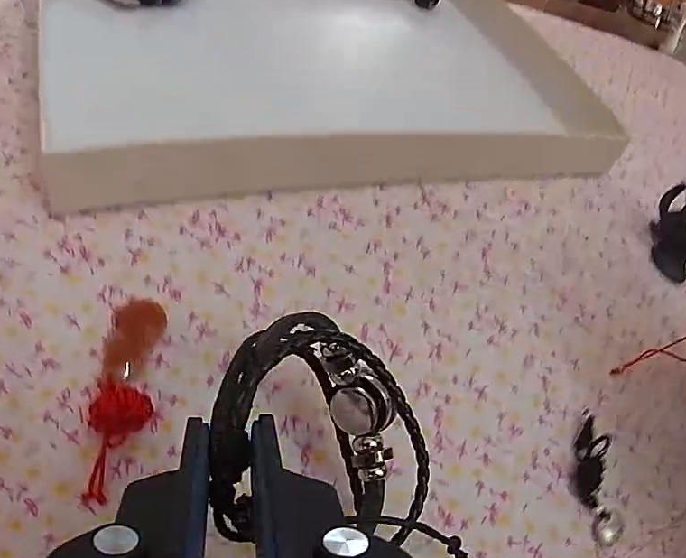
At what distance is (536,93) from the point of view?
370 mm

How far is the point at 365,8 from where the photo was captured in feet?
1.220

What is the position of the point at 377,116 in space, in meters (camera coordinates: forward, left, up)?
(0.293, -0.021, 0.087)

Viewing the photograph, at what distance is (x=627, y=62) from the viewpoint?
1.616 feet

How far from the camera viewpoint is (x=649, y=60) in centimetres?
53.3

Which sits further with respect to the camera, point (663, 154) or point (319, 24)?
point (663, 154)

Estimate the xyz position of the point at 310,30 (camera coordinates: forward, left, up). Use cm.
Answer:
(33.2, 1.5, 15.8)

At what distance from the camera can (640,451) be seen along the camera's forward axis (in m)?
0.219

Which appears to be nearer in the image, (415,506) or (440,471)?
(415,506)

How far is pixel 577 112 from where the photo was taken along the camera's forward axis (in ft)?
1.135

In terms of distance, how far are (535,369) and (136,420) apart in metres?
0.160

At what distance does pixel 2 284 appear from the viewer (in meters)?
0.174

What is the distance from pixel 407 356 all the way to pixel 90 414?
11.6 cm

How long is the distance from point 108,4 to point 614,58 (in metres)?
0.464

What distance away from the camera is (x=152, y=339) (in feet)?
0.589

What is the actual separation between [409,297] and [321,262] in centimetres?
3.8

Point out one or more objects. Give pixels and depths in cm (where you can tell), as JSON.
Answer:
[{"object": "black braided bracelet", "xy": [324, 423]}, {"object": "white tray", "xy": [319, 163], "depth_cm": 23.2}]

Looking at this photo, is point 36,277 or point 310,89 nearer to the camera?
point 36,277
